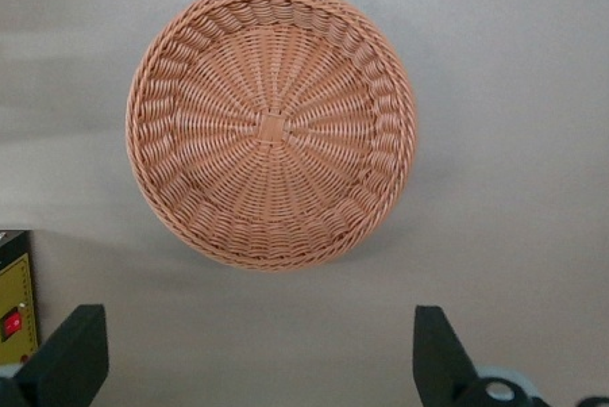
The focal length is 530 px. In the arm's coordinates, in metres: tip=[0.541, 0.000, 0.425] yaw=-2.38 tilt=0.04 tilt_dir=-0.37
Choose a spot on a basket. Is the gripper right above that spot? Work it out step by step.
Basket: at (270, 123)
Going straight down, the gripper lands at: (295, 144)
Error right in the image ≈ -0.027 m
Error up in the image ≈ 0.023 m
Image right, in the arm's axes = (cos(yaw), sin(yaw)) = (cos(-2.38), sin(-2.38)) = (-0.724, -0.690)
Image up, in the arm's axes = (-sin(yaw), cos(yaw)) = (0.690, -0.724)
Move = error right × image right + error up × image up = -0.027 × (-0.724, -0.690) + 0.023 × (0.690, -0.724) = (0.035, 0.002) m
New position = tip + move = (0.541, 0.000) + (0.035, 0.002) = (0.576, 0.002) m
Length of the move = √(0.035² + 0.002²) = 0.035 m
Lined up (within 0.02 m)? 0.035 ≥ 0.02, so no
